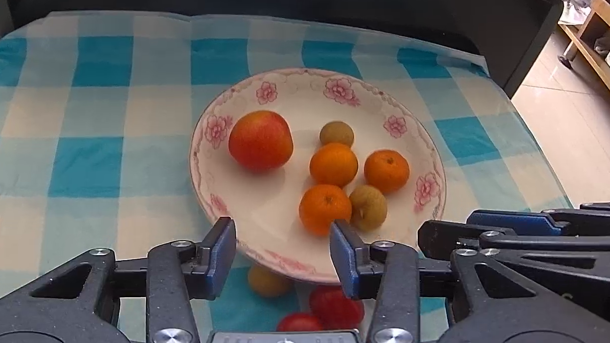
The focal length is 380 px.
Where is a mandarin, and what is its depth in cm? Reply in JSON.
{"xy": [324, 205], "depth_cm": 23.2}
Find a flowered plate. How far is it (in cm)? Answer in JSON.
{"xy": [310, 97], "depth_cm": 31.6}
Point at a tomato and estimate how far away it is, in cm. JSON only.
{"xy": [337, 312], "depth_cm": 19.9}
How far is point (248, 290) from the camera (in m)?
0.221
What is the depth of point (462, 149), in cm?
32.3
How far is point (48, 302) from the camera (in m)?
0.064
